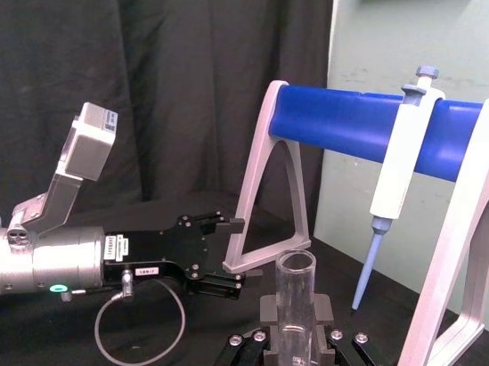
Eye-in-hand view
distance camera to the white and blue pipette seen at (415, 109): 30.3cm
